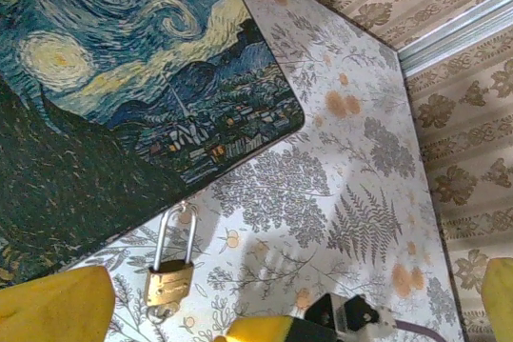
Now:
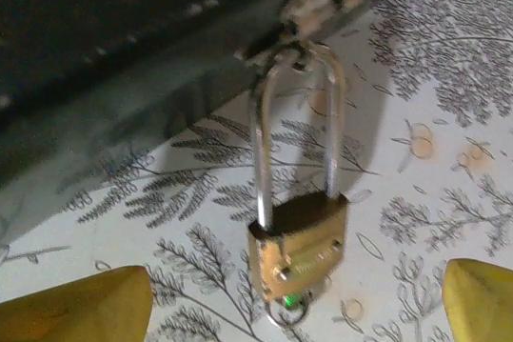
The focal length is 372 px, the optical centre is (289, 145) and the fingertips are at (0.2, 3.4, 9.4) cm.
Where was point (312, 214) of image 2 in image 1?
[177, 267]
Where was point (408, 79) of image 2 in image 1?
[229, 207]
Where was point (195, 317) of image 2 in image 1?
[112, 320]
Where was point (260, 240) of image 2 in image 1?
[152, 273]
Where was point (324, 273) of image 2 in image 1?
[177, 300]
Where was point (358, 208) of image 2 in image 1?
[197, 271]
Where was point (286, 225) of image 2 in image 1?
[164, 271]
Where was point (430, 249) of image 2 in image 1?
[231, 294]
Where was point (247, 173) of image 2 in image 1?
[145, 250]
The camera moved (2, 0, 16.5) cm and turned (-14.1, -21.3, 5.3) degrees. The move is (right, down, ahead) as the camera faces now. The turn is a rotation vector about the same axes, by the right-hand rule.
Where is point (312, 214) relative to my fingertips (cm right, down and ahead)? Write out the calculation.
Match in image 1: (177, 267)
Lens distortion: small
Corrected for the turn = (177, 267) rotated by (14.1, 21.3, -5.3) degrees = (328, 171)
Shift in y = 171 - 214 = -43 px
Pixels from centre = 171 - 145 = 26 px
Depth = (focal length · move down - pixels from centre · move ahead) / shift = (372 · 0 - 26 · 16.5) / (-43) = (0 - 429) / (-43) = -429 / (-43) = 10.0 cm
Right of the camera = (x - centre x) · depth / focal length = (312 - 289) · 10.0 / 372 = 0.6 cm
Down from the camera = (y - centre y) · depth / focal length = (214 - 145) · 10.0 / 372 = 1.9 cm
Offset = (right, down, depth) - fingertips = (0.6, 1.9, 10.0) - (0.2, 3.4, 9.4) = (0.4, -1.5, 0.6) cm
If I closed now, would that point be between the fingertips? maybe
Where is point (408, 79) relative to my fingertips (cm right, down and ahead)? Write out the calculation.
Match in image 1: (229, 207)
Lens distortion: small
Corrected for the turn = (229, 207) rotated by (14.1, 21.3, -5.3) degrees = (371, 113)
Shift in x = 371 - 408 = -37 px
Pixels from centre = 371 - 289 = 82 px
Depth = (focal length · move right - pixels from centre · move ahead) / shift = (372 · 2 - 82 · 16.5) / (-37) = (744 - 1353) / (-37) = -609 / (-37) = 16.5 cm
Right of the camera = (x - centre x) · depth / focal length = (408 - 289) · 16.5 / 372 = 5.3 cm
Down from the camera = (y - centre y) · depth / focal length = (79 - 145) · 16.5 / 372 = -2.9 cm
Offset = (right, down, depth) - fingertips = (5.3, -2.9, 16.5) - (0.2, 3.4, 9.4) = (5.1, -6.3, 7.1) cm
If I closed now, would that point be between the fingertips? no
